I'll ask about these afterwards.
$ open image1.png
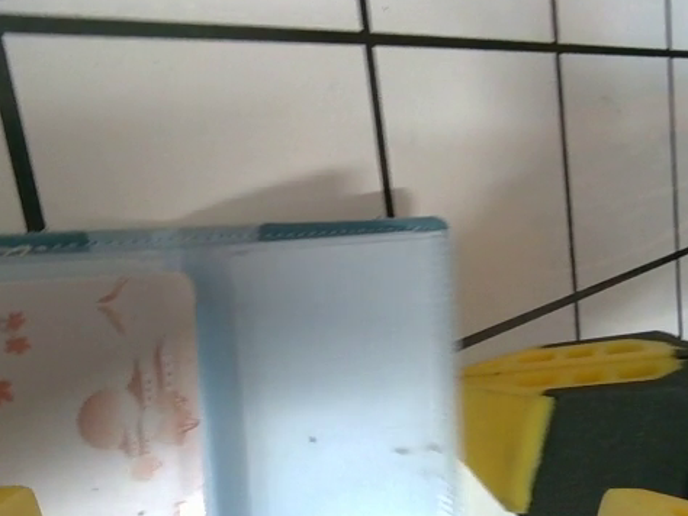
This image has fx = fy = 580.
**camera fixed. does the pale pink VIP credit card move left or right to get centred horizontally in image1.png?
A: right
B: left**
A: right

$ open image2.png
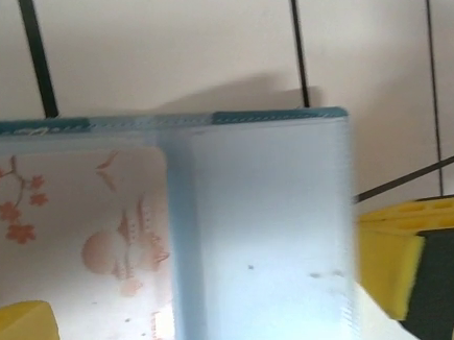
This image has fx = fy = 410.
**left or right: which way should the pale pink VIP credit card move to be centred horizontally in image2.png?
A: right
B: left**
A: right

